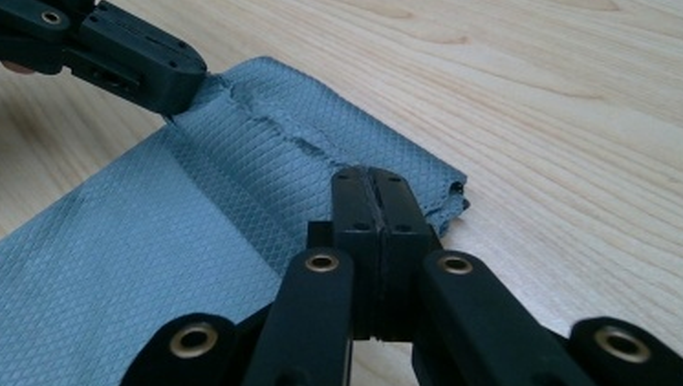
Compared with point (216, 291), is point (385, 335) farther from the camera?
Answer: nope
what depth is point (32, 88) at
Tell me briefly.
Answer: 205 mm or so.
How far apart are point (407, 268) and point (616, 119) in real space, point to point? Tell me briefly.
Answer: It comes to 136 mm.
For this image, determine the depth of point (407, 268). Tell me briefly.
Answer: Depth: 77 mm.
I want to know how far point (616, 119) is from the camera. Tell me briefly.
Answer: I'd estimate 161 mm.
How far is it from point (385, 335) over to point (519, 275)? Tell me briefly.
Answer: It comes to 71 mm.
